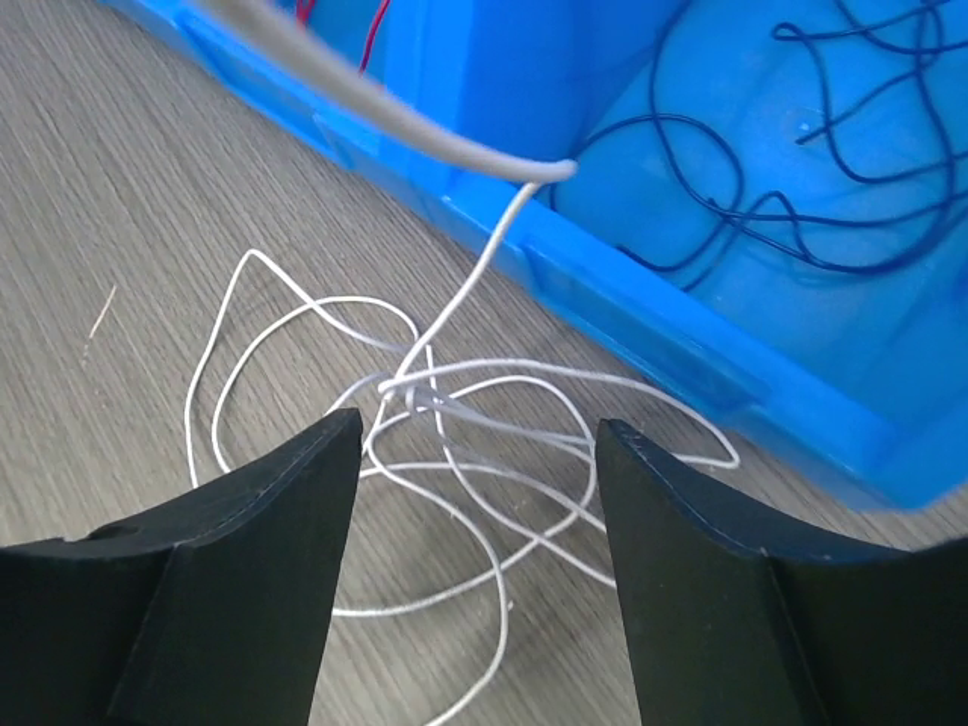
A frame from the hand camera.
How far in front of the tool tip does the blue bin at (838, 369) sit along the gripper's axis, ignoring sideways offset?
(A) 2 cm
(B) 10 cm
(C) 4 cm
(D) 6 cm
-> C
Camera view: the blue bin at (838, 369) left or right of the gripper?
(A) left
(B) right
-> B
